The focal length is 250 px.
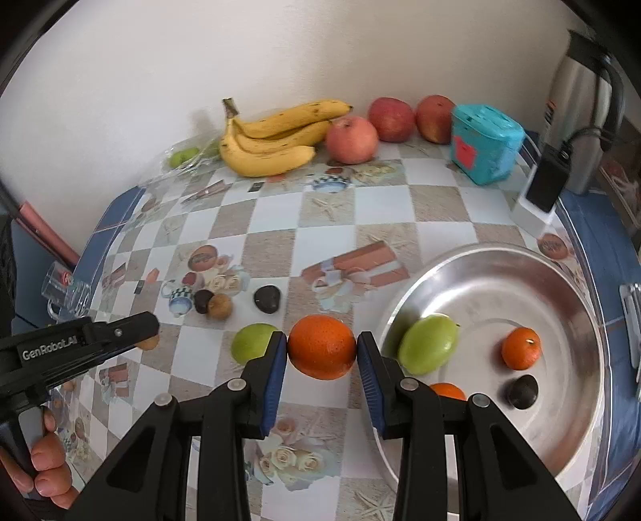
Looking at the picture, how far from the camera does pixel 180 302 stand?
274 millimetres

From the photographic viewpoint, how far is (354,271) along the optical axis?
236 mm

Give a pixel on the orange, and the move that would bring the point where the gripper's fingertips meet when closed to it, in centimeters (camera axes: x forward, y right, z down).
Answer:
(321,347), offset (-1.6, 0.0, -0.3)

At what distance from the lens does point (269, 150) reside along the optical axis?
1.124 feet

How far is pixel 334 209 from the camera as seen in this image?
0.280 meters

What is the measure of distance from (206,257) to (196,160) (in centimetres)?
19.2

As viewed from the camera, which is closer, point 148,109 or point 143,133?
point 148,109

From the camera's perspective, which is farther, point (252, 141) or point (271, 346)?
point (252, 141)

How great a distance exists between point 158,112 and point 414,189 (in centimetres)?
54.9

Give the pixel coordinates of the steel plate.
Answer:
[561,441]

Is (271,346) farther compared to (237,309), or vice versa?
(237,309)

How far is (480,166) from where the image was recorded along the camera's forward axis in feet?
0.749

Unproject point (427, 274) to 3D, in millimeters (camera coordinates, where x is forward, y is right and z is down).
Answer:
(183, 86, -1)

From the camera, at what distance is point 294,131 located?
35.0 cm

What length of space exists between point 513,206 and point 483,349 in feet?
0.622

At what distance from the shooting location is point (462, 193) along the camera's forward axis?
9.90 inches

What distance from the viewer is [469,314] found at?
0.186 meters

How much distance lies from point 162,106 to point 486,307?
0.654m

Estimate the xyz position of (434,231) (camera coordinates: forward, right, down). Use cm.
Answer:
(23.5, 12.1, -4.7)
